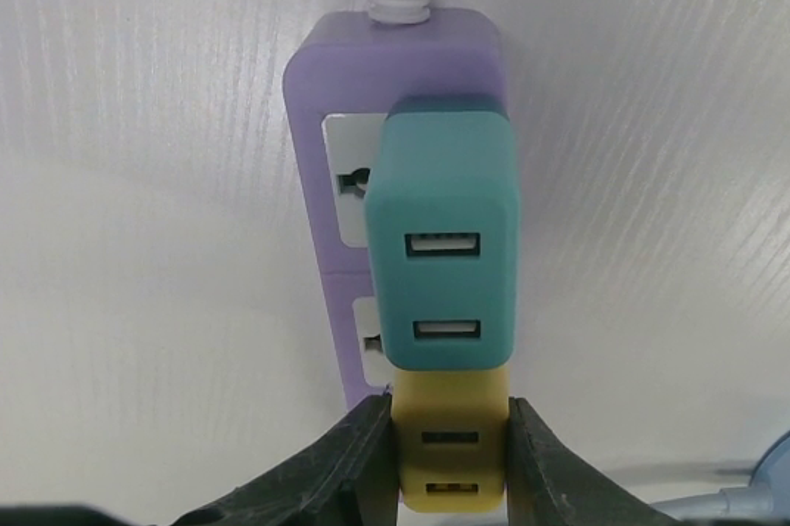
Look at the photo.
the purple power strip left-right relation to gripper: Left.
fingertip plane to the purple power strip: 3.4cm.
